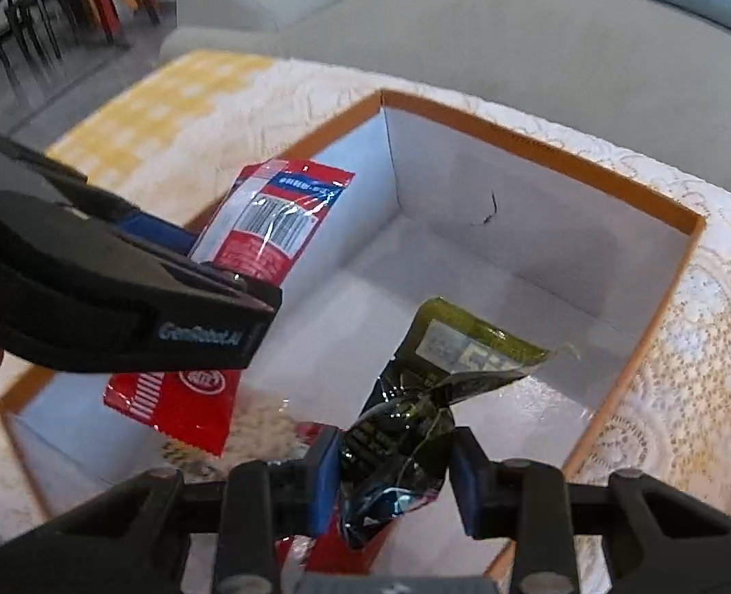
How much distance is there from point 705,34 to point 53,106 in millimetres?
2284

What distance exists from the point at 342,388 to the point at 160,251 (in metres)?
0.189

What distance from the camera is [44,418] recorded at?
223mm

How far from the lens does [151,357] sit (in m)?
0.108

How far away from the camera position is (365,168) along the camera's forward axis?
334mm

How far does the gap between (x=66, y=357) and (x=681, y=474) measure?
0.293 metres

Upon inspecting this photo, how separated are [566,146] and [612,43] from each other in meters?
0.266

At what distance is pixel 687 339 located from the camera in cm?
28.8

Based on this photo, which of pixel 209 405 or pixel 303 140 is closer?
pixel 209 405

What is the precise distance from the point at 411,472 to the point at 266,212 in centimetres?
13.2

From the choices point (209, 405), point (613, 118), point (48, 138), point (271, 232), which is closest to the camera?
point (209, 405)

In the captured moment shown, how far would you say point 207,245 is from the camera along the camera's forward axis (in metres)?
0.207

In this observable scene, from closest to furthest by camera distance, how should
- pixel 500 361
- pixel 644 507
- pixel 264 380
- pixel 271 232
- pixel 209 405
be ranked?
pixel 644 507, pixel 500 361, pixel 209 405, pixel 271 232, pixel 264 380

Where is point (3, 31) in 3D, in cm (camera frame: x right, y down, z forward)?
(-265.3, -193.4, 265.2)

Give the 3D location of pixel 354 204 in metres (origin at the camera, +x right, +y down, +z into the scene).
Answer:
(-0.008, -0.063, 0.346)

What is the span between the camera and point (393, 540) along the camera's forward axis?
24.3 cm

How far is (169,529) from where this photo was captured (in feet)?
0.236

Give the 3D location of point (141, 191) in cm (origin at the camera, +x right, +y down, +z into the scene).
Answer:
(-22.8, -10.8, 48.0)

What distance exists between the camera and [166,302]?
0.106 metres

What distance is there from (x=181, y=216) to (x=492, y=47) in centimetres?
42.4

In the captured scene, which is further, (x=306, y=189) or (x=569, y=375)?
(x=569, y=375)

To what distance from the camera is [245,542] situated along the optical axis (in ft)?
0.217

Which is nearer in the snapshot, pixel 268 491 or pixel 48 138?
pixel 268 491
